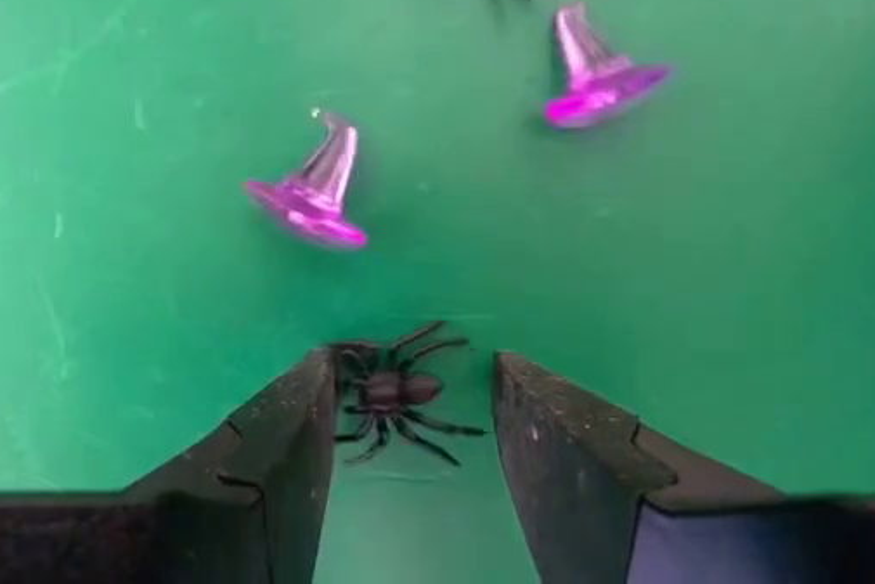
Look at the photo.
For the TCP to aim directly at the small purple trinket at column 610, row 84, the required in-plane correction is 3.4 cm right and 5.4 cm up.
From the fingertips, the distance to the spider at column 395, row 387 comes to 0.6 cm.
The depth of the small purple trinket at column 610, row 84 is 10.0 cm.
